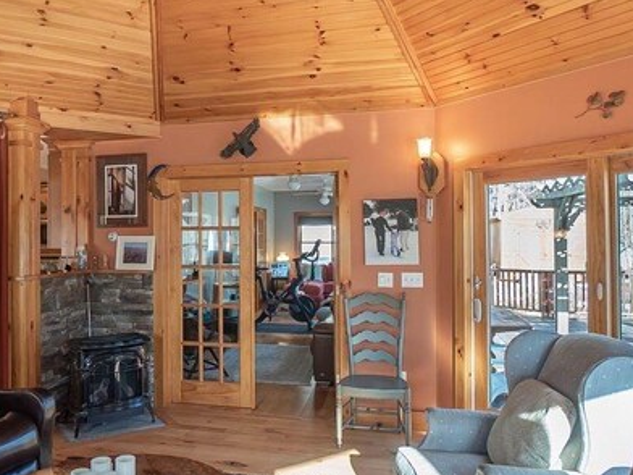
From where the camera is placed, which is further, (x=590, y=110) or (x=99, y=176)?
(x=99, y=176)

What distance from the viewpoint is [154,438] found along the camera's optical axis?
3683 mm

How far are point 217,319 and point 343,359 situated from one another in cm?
115

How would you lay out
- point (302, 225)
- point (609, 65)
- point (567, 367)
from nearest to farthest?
point (567, 367) → point (609, 65) → point (302, 225)

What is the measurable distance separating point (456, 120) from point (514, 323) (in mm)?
1543

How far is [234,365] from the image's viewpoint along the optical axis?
4.75 metres

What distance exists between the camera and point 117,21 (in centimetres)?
338

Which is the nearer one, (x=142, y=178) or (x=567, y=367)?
(x=567, y=367)

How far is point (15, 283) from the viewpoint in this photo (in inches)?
138

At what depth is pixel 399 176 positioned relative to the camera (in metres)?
4.21

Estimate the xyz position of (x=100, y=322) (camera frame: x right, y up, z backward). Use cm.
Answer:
(-191, -75, -439)

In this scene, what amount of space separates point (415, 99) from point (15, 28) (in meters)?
2.89

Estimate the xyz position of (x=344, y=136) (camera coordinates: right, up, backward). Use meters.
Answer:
(0.21, 0.82, -4.28)

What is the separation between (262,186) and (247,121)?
621cm

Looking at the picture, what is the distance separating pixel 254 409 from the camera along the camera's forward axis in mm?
4400

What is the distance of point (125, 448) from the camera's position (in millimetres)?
3490

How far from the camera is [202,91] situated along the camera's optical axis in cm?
406

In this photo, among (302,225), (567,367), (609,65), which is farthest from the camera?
(302,225)

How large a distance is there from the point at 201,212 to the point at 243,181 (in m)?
0.47

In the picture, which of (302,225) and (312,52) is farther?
(302,225)

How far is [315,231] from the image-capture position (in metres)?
12.1

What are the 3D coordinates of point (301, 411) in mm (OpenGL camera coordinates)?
(-145, -1454, -4386)

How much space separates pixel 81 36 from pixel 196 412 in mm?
3054
